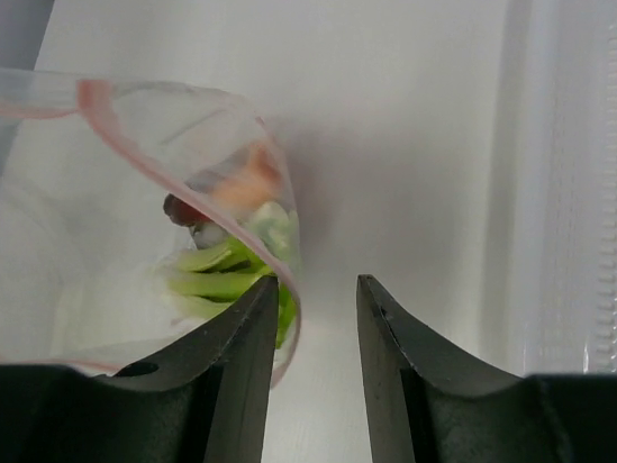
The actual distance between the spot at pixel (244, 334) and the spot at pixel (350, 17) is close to 0.42 m.
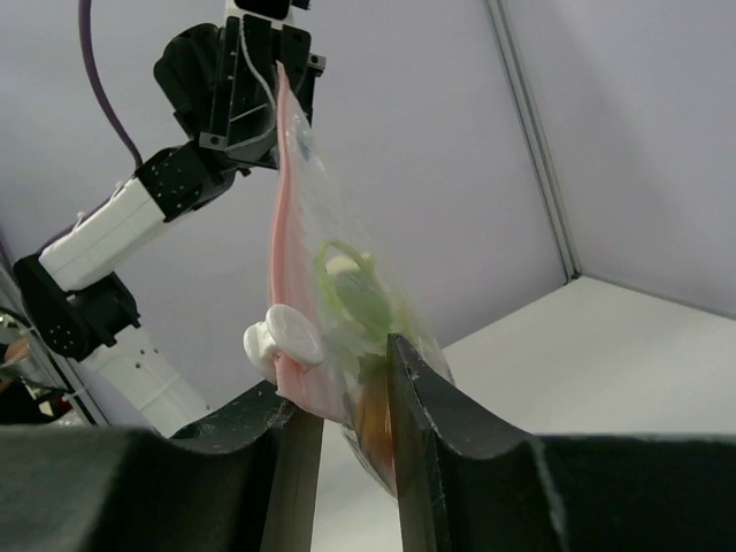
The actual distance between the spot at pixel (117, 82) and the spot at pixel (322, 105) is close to 0.34 m.
